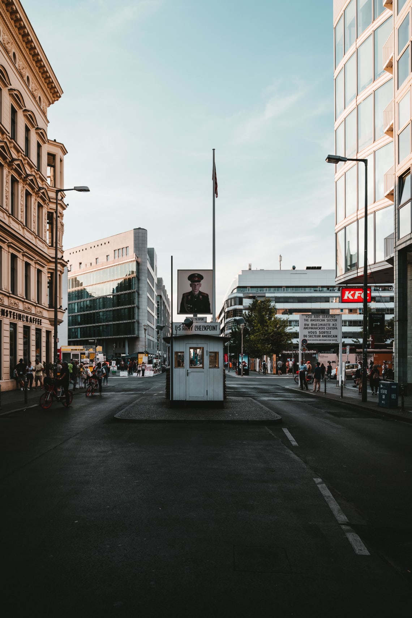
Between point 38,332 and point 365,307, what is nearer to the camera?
point 365,307

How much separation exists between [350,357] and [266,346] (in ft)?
35.0

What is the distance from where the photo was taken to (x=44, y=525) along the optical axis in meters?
5.88

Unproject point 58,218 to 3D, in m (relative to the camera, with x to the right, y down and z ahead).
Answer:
(-11.75, -7.16, 43.03)

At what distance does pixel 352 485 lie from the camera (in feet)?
25.9

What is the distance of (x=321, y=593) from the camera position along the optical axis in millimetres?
4215

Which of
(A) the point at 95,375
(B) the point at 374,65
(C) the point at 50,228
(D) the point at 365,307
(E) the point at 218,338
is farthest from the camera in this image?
(C) the point at 50,228

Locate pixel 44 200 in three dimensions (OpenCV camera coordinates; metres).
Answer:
(-11.58, -7.79, 38.72)

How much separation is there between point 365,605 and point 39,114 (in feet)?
132

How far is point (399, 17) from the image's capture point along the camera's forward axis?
2759cm

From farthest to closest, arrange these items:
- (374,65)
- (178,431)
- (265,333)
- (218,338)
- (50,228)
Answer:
1. (265,333)
2. (50,228)
3. (374,65)
4. (218,338)
5. (178,431)

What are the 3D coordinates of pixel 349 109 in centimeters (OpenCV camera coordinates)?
(1004, -1394, 3778)

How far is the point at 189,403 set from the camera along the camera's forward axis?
64.6ft

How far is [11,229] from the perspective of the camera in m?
30.8

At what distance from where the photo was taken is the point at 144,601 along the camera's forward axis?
159 inches

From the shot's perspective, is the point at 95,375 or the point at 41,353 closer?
the point at 95,375

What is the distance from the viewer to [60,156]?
44.1 meters

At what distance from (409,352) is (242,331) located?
53.3m

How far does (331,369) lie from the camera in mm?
54656

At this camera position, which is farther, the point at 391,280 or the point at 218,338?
the point at 391,280

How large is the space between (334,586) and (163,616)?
1.44 m

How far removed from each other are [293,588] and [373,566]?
92cm

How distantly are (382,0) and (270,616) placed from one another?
37.5 m
